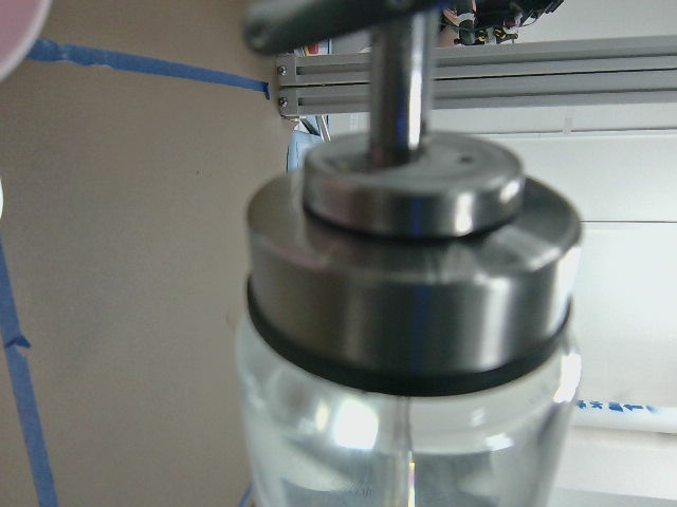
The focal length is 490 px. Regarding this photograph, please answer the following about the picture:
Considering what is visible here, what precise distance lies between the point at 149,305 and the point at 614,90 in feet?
1.515

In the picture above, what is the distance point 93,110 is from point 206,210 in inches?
5.46

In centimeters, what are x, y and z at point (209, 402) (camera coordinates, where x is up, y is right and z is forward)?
(-12.6, -10.8, 40.8)

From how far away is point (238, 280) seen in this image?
0.458 m

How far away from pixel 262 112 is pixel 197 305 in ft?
0.749

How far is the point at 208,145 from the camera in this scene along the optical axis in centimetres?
39.6

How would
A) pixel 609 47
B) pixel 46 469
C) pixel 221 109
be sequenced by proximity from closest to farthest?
pixel 46 469 → pixel 221 109 → pixel 609 47

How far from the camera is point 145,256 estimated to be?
31.5 centimetres

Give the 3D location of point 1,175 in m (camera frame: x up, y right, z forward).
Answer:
(0.033, -0.146, 0.210)

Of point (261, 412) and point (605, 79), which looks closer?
point (261, 412)

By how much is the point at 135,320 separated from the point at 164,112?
0.461ft

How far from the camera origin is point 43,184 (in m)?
0.233

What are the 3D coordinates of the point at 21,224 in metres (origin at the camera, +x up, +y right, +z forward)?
(0.012, -0.144, 0.221)

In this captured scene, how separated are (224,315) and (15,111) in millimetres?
249

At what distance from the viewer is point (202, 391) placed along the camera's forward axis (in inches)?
15.53

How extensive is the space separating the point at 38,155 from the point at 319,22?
0.147 metres

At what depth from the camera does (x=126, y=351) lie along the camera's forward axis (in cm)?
29.7

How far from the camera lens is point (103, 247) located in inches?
10.84

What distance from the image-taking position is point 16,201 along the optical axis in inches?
8.60

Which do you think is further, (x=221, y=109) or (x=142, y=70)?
(x=221, y=109)

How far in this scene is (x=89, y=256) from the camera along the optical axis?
0.265m

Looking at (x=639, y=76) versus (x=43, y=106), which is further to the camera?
(x=639, y=76)

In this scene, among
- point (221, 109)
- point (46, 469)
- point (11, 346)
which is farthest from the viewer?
point (221, 109)
